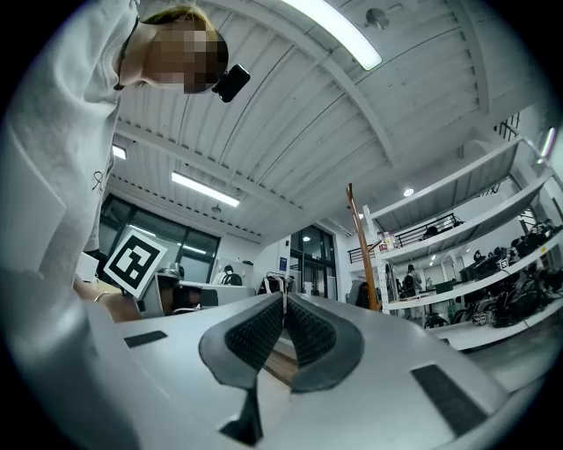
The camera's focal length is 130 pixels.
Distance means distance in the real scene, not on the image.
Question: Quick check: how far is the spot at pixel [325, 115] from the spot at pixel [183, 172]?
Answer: Around 2.60 metres.

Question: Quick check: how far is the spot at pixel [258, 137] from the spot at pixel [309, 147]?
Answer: Around 0.71 metres.

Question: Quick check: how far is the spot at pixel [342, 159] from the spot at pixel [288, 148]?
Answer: Around 0.82 metres.

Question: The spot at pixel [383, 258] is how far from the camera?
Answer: Around 0.95 metres.

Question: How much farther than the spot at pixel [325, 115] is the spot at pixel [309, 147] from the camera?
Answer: Around 0.39 metres.

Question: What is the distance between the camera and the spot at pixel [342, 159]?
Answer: Around 1.77 metres.

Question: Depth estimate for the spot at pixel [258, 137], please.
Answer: Around 1.59 metres.

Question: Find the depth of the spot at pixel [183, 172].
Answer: Around 2.13 metres.

